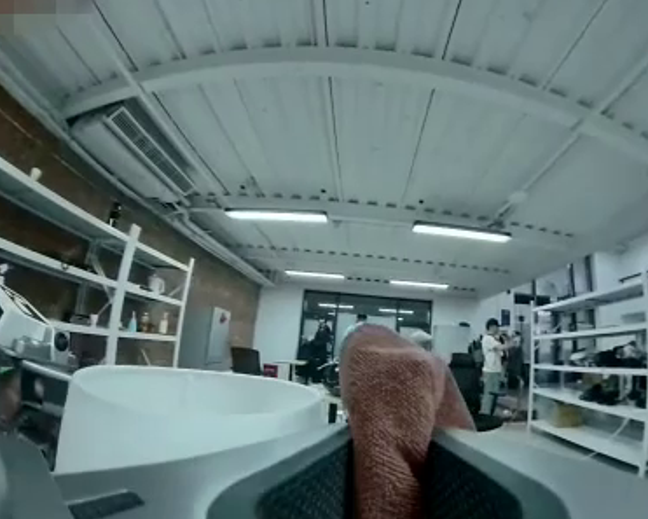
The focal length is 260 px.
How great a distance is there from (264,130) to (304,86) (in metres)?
0.69

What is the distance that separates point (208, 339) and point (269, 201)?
2.33 metres

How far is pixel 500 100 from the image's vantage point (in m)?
1.36

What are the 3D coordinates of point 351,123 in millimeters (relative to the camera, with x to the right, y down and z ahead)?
(199, -1180, 2202)

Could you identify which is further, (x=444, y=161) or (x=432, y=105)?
(x=444, y=161)

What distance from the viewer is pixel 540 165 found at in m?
1.93

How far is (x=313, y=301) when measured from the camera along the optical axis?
599.9cm

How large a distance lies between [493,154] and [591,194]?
1.34 m

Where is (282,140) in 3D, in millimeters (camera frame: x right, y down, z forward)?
(-438, -1164, 2600)

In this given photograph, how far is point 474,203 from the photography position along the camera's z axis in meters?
2.83

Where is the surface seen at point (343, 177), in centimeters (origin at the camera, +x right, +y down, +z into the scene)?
(19.5, -92.9, 298.0)

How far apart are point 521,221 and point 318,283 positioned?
435.5cm

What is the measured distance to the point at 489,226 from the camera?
3014 millimetres

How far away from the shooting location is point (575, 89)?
1164mm

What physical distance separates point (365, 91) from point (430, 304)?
16.021ft

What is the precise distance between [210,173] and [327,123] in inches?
68.56

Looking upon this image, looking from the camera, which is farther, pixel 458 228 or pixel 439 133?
pixel 458 228

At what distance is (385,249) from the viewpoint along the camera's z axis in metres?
4.72

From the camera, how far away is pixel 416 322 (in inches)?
217.52

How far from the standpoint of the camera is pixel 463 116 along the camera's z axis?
1.79 metres
